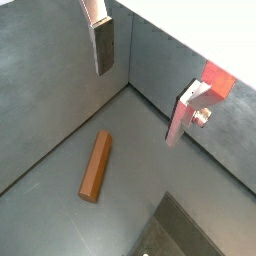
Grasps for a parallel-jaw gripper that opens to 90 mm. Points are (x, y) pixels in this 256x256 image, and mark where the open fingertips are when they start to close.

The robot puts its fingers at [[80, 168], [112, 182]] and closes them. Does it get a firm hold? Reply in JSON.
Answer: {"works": true}

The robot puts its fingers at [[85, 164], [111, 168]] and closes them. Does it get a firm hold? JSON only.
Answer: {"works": true}

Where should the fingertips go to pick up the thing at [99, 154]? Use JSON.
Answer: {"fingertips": [[86, 163], [110, 171]]}

